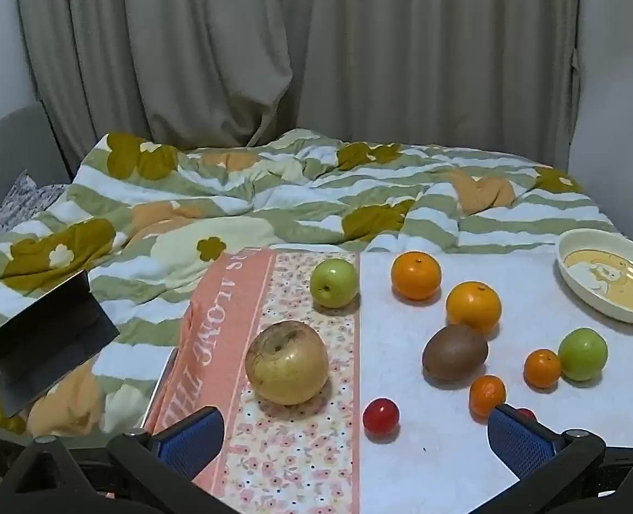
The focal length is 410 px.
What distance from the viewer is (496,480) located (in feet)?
0.86

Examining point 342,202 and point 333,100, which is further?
point 333,100

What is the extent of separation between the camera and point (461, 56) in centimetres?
136.8

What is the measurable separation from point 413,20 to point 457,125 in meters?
0.47

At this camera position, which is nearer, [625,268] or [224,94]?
[625,268]

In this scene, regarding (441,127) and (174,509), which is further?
(441,127)

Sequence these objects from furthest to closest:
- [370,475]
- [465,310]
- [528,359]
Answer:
[465,310] > [528,359] > [370,475]

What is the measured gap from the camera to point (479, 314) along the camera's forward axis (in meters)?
0.38

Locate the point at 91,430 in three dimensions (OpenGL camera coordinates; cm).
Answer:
(-42.0, -29.5, -62.4)

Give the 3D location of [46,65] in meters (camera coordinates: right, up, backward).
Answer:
(-1.094, 0.810, -1.267)

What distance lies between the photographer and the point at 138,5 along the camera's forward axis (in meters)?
1.19

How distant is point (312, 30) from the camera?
1.32m

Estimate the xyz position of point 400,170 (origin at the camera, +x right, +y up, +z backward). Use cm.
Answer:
(25.2, 26.9, -123.6)

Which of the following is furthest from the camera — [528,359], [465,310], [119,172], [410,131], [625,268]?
[410,131]

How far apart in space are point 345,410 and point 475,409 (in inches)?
4.41

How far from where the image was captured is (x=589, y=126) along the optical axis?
47.92 inches

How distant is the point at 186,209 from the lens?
1.03 metres

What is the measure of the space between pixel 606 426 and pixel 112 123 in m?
1.75

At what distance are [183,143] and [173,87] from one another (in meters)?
0.23

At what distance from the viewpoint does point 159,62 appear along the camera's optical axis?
51.74 inches

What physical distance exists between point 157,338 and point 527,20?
1.60 m

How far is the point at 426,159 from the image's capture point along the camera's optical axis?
1.27m

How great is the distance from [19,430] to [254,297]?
2.120ft
